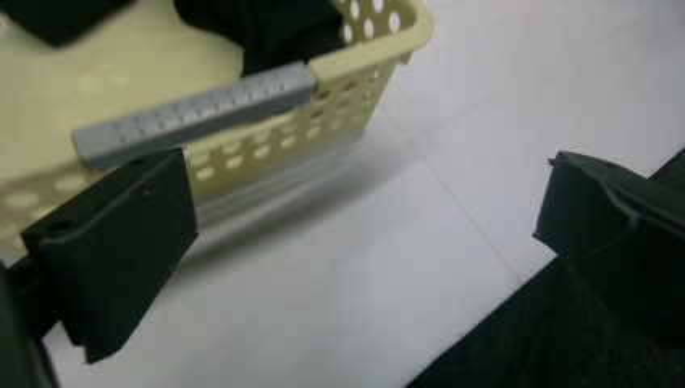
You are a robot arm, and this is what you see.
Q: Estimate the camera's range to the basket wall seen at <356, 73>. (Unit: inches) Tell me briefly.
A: Roughly 5.3 inches.
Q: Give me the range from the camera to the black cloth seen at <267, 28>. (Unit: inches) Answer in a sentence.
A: That's 7.5 inches.
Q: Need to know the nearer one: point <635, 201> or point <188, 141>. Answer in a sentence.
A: It looks like point <635, 201> is nearer.
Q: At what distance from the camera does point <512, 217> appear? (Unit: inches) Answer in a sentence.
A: Its depth is about 8.4 inches.
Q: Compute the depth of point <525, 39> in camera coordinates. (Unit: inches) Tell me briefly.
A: 11.4 inches from the camera.
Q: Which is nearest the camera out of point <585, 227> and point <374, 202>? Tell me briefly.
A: Point <585, 227>.
